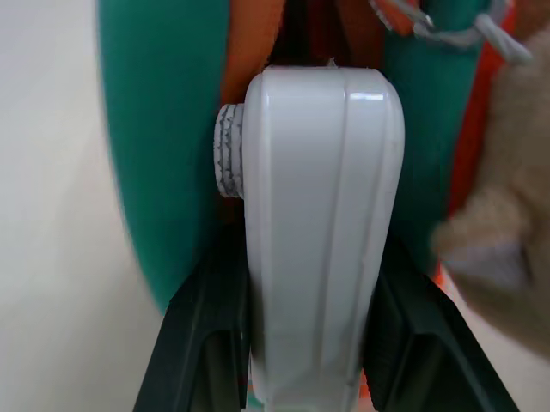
Operator: Depth reading at the spot at pixel x=490, y=154 (meters)? No need to be exact. Digits only.
Robot: 0.06
Operator: So how far away from us is the white box near x=322, y=233 in this picture (meters)? No need to be exact. Digits only.
Robot: 0.06
Operator: What's the 3D distance the spot at pixel x=418, y=40 to the white box near x=322, y=233 (meters)? No need to be exact. Digits only.
Robot: 0.04
Operator: please estimate depth for the spot at pixel x=254, y=334
I need it in meters. No need to be exact. Digits only.
Robot: 0.07
Operator: In this picture, how far from the camera is the spot at pixel x=470, y=153 (meters)? No need to be exact. Digits only.
Robot: 0.06
Operator: Find the distance between the spot at pixel x=490, y=154 and the spot at pixel x=353, y=284. I need it in meters. No need to be exact. Digits only.
Robot: 0.04
Operator: what is distance of the spot at pixel x=487, y=312 to the camera
I need it in meters. No need to be exact. Digits only.
Robot: 0.06
Operator: Distance of the spot at pixel x=182, y=261 from the lens (meters)? No need to be exact. Digits only.
Robot: 0.08
